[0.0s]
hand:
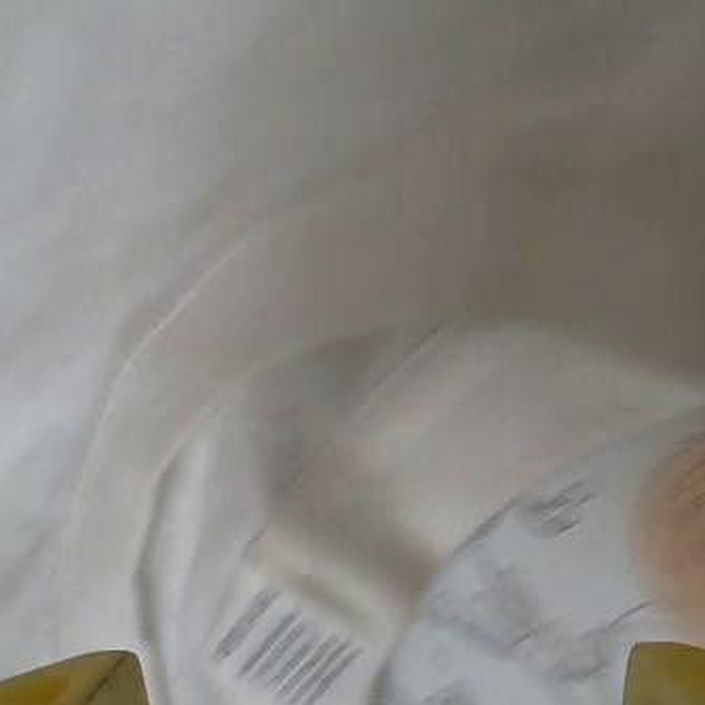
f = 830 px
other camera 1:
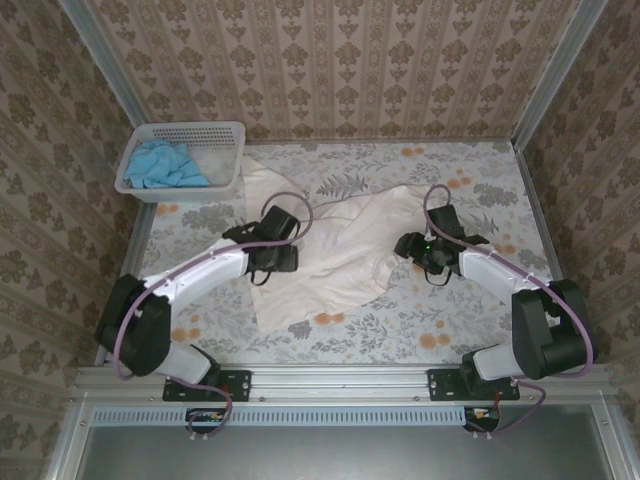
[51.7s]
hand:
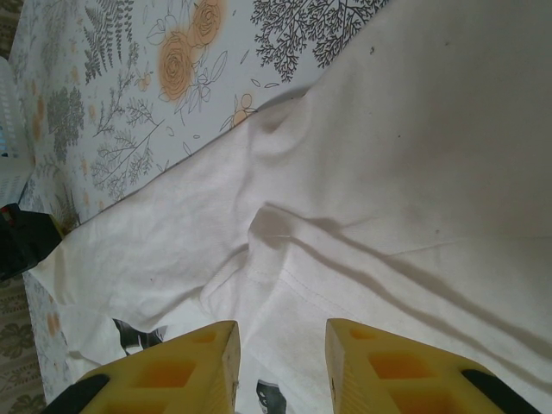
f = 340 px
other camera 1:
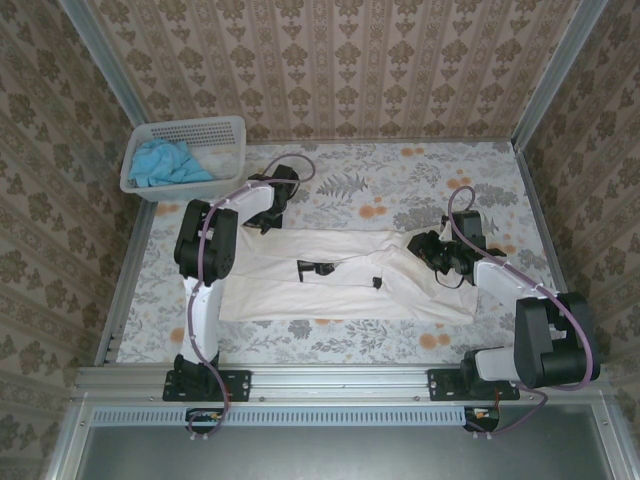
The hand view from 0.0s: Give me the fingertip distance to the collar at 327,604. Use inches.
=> 2.5 inches
